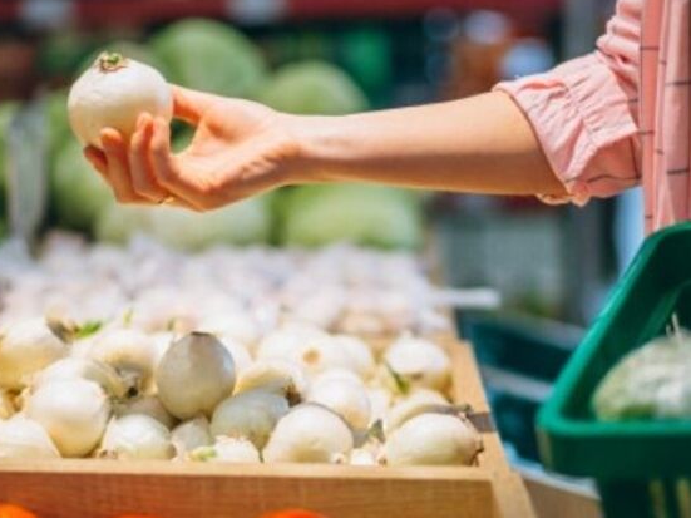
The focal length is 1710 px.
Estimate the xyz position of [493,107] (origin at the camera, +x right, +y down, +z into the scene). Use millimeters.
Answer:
(183, -187, 2111)

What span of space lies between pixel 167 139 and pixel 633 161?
1.91 feet

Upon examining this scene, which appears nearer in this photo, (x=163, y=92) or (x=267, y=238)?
(x=163, y=92)

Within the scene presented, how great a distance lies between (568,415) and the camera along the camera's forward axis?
145 cm

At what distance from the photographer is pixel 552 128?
6.85ft

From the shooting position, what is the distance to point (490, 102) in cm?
212

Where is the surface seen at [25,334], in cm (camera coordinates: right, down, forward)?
(-42, 10, 225)

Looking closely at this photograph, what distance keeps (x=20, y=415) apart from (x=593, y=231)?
358cm

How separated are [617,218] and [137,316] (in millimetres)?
4392

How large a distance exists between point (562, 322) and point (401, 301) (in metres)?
2.67

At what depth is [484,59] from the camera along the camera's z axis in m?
5.91

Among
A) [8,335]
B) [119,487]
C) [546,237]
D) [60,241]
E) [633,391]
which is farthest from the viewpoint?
[546,237]

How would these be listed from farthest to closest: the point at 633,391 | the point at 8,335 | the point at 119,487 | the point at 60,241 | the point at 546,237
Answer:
the point at 546,237 → the point at 60,241 → the point at 8,335 → the point at 119,487 → the point at 633,391

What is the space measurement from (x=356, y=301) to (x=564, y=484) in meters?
0.63

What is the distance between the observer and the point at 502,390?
149 inches

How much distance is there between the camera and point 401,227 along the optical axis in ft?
13.6

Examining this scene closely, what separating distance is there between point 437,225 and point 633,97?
13.1ft

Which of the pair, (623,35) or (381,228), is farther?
(381,228)

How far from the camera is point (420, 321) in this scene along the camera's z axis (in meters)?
2.95

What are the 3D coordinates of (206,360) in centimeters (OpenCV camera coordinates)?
(-17, 12, 210)

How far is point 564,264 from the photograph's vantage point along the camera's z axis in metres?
5.62

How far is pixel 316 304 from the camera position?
294cm

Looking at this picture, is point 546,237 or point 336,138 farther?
point 546,237
